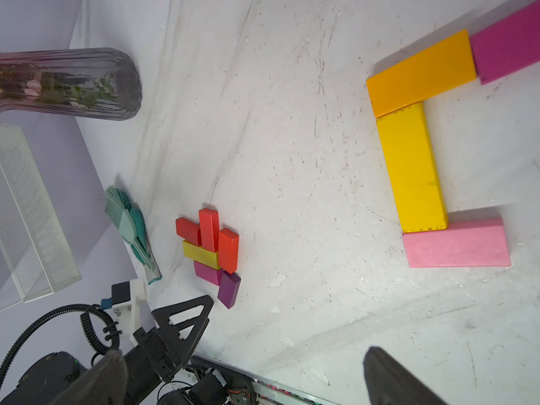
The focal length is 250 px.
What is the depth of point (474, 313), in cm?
20.6
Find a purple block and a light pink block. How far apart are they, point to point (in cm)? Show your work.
Purple block: at (230, 279), depth ~ 38.9 cm
Light pink block: at (469, 244), depth ~ 18.2 cm
Gap across the image ~ 19.6 cm
Depth gap = 38.9 - 18.2 = 20.7 cm
Straight-line distance = sqrt(gap across the image**2 + depth gap**2) = sqrt(19.6**2 + 20.7**2) = 28.5 cm
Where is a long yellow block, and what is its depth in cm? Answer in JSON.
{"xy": [195, 253], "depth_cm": 43.4}
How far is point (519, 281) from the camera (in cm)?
18.2
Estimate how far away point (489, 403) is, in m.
0.217
